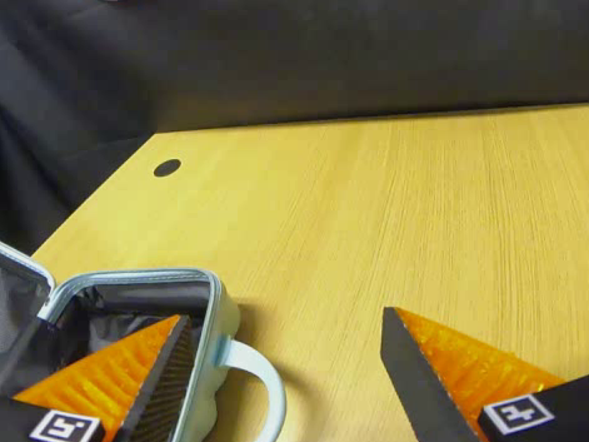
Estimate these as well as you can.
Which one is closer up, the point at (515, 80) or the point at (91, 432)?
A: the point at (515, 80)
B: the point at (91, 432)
B

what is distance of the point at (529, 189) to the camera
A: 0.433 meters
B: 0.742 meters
A

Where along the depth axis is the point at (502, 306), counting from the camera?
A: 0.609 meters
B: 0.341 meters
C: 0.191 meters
B

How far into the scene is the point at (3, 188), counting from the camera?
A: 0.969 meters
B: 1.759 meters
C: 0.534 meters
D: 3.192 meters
A

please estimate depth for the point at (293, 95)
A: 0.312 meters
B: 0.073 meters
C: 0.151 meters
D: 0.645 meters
D

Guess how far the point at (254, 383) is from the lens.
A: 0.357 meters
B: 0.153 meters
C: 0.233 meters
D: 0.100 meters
A

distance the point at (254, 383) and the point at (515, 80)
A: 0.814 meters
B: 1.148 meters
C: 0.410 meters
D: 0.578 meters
D

